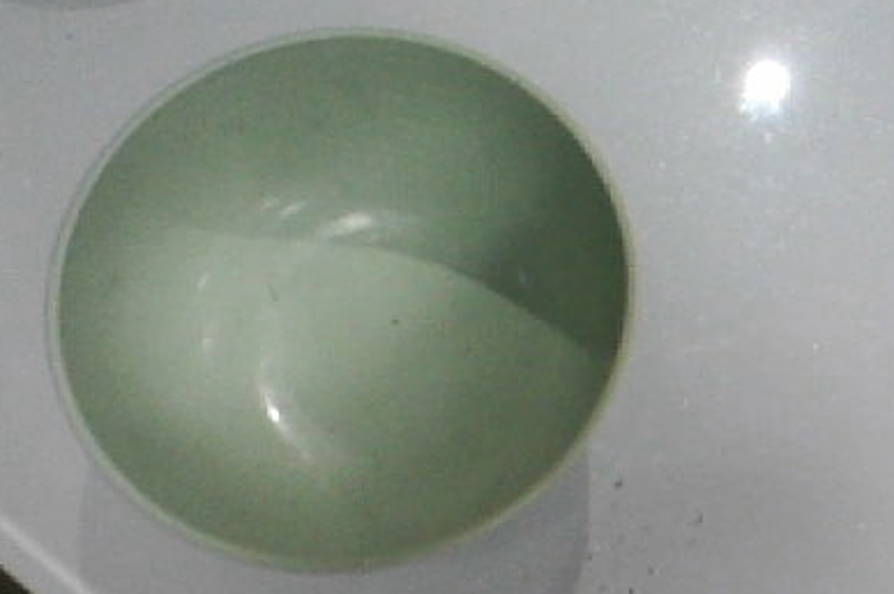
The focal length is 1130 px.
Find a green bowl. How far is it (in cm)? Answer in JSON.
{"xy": [339, 298], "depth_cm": 31.1}
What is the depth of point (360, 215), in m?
0.312
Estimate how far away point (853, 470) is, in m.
0.315
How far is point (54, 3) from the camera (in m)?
0.352
